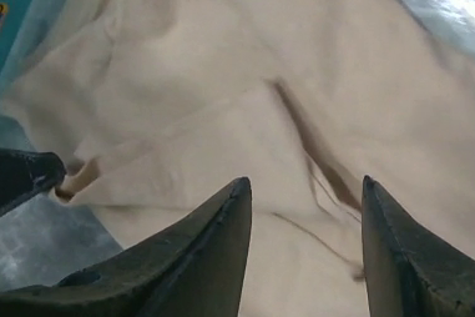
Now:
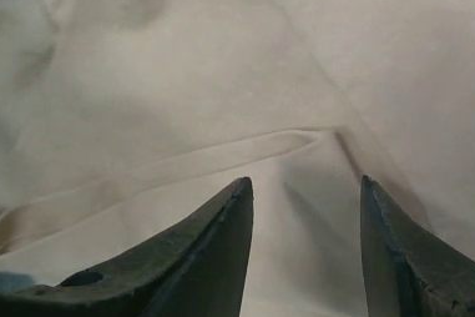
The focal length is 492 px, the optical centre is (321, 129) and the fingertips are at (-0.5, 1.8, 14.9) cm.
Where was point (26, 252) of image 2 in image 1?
[100, 186]
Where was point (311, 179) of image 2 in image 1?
[268, 116]
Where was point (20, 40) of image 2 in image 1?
[91, 54]
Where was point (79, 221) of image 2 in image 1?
[128, 163]
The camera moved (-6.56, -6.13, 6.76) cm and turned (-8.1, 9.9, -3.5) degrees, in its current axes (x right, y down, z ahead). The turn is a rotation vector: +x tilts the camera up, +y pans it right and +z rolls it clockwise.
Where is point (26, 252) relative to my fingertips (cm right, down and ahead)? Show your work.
In image 1: (100, 186)
Lens distortion: small
Corrected for the turn = (100, 186) rotated by (8.1, -9.9, 3.5) degrees = (-12, 101)
Parallax in y = 101 - 252 = -151 px
Pixels from centre = 101 - 129 = -28 px
Depth = (focal length * move down - pixels from centre * move ahead) / parallax = (492 * (-6.13) - (-28) * 6.76) / (-151) = (-3015.96 - (-189.28)) / (-151) = -2826.68 / (-151) = 18.7 cm
Right of the camera ~ -11.4 cm
Down from the camera ~ 4.7 cm
From the fingertips = (right, down, depth) - fingertips = (-11.4, 4.7, 18.7) - (-0.5, 1.8, 14.9) = (-10.9, 2.9, 3.8) cm
Between the fingers? no
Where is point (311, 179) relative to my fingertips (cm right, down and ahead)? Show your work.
In image 1: (268, 116)
Lens distortion: small
Corrected for the turn = (268, 116) rotated by (8.1, -9.9, 3.5) degrees = (181, 38)
Parallax in y = 38 - 179 = -141 px
Pixels from centre = 38 - 129 = -91 px
Depth = (focal length * move down - pixels from centre * move ahead) / parallax = (492 * (-6.13) - (-91) * 6.76) / (-141) = (-3015.96 - (-615.16)) / (-141) = -2400.8 / (-141) = 17.0 cm
Right of the camera = (x - centre x) * depth / focal length = (311 - 321) * 17.0 / 492 = -0.3 cm
Down from the camera = (y - centre y) * depth / focal length = (179 - 129) * 17.0 / 492 = 1.7 cm
From the fingertips = (right, down, depth) - fingertips = (-0.3, 1.7, 17.0) - (-0.5, 1.8, 14.9) = (0.2, -0.1, 2.1) cm
Between the fingers? maybe
